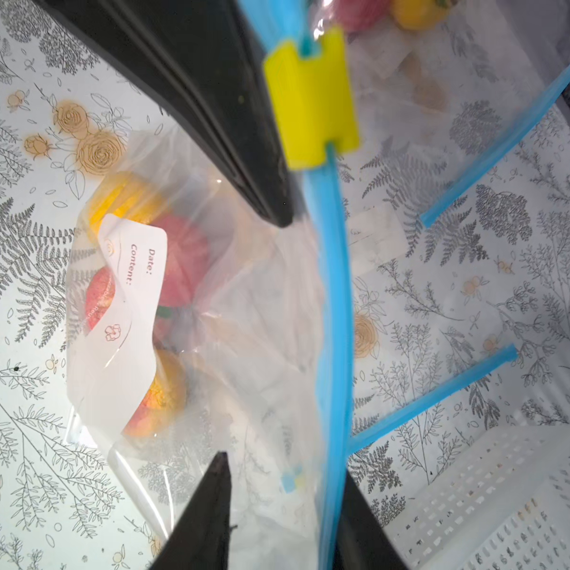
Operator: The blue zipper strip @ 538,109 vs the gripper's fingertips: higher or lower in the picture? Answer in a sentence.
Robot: The blue zipper strip @ 538,109 is higher in the picture.
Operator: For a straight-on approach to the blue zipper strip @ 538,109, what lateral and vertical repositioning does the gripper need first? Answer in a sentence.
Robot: Lining the jaws up with the blue zipper strip @ 538,109 requires a translation of 29 cm right and 9 cm up.
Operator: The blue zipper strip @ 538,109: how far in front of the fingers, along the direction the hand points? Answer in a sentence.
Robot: Measured along the approach axis, the fingertips are short of the blue zipper strip @ 538,109 by 33 cm.
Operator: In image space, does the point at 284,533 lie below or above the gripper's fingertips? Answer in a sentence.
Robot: In the photo, the point at 284,533 is below the gripper's fingertips.
